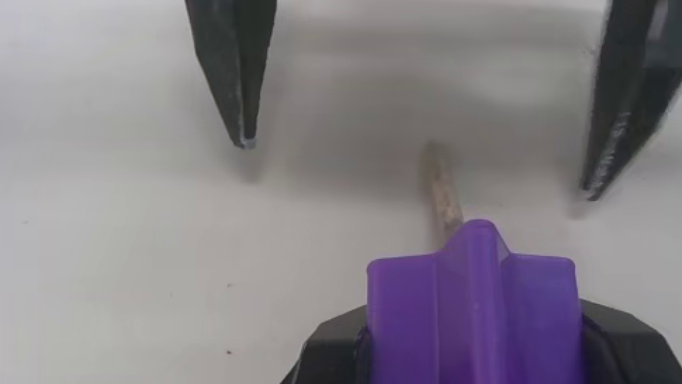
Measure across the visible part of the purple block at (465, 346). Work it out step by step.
Real size ~ 3.0 cm
Opposite edges: (374, 349), (582, 343)
Size in pixels = sqrt((582 - 374)**2 + (349 - 343)**2) = 208 px
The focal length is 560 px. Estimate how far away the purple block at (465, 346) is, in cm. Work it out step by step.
Depth = focal length * real size / size in pixels = 560 * 3.0 / 208 = 8.1 cm
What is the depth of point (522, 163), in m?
0.124
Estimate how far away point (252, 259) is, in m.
0.107
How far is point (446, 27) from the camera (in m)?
0.147
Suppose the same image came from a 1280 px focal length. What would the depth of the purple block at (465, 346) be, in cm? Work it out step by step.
Depth = focal length * real size / size in pixels = 1280 * 3.0 / 208 = 18.5 cm
